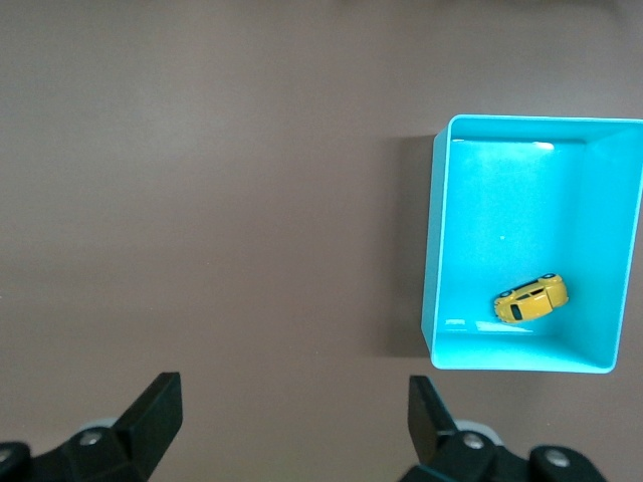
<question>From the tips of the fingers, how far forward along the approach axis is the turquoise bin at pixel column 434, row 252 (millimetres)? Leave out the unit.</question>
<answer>348</answer>
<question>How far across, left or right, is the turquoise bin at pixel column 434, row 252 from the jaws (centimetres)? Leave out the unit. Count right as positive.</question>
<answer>15.9</answer>
